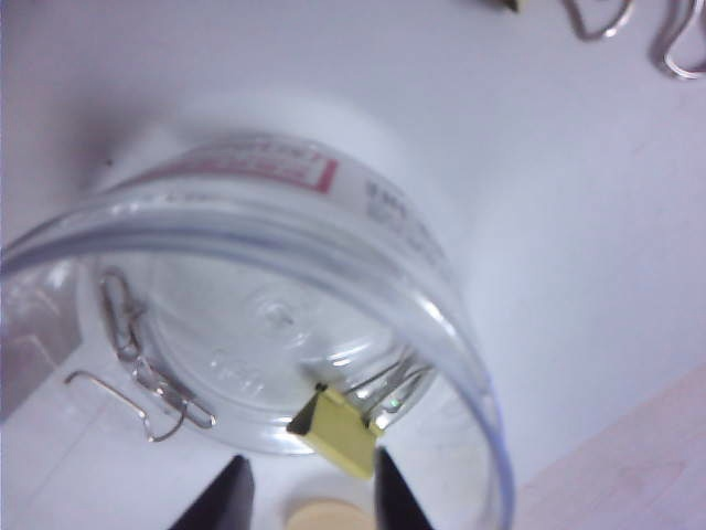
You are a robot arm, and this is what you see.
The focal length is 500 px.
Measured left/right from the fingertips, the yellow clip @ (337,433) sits 2 millimetres right.
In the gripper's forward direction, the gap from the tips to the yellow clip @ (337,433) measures 33 millimetres.
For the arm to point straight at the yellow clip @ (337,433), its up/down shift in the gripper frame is 27 millimetres down.
